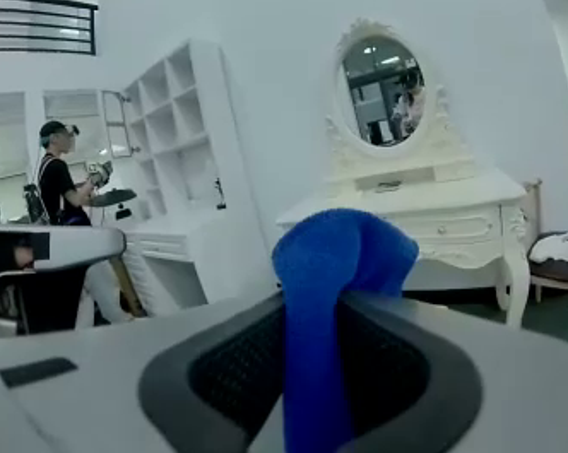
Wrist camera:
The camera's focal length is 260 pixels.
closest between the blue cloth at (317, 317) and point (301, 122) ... blue cloth at (317, 317)
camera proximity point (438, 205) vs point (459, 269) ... point (438, 205)
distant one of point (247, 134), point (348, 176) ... point (247, 134)
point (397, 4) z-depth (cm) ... 82.7
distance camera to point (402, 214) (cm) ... 85.7
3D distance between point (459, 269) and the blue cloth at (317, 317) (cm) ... 145.3
